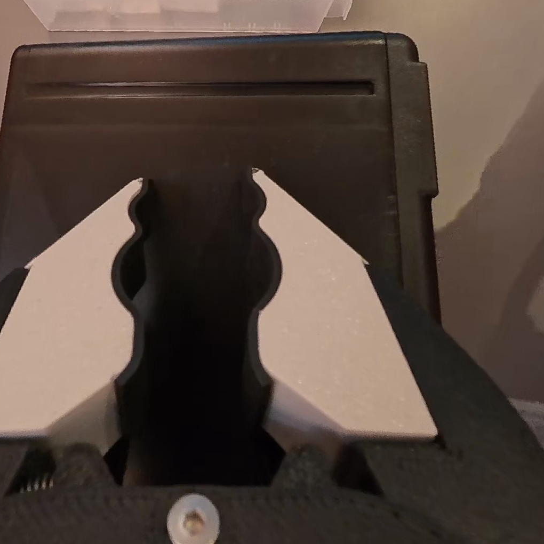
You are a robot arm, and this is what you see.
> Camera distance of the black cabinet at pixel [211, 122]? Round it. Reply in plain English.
Along the camera's viewing axis, the black cabinet at pixel [211, 122] is 15 centimetres out.
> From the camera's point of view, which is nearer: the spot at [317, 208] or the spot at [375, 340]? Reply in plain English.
Weighing the spot at [317, 208] against the spot at [375, 340] for camera distance, the nearer is the spot at [375, 340].
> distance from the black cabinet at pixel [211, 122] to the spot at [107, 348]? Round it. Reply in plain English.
The black cabinet at pixel [211, 122] and the spot at [107, 348] sit about 10 centimetres from each other.
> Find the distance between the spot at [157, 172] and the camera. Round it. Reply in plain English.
The range from the camera to the spot at [157, 172] is 15 centimetres.
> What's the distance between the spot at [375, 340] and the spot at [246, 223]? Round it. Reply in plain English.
Taking depth into account, the spot at [375, 340] and the spot at [246, 223] are 7 centimetres apart.
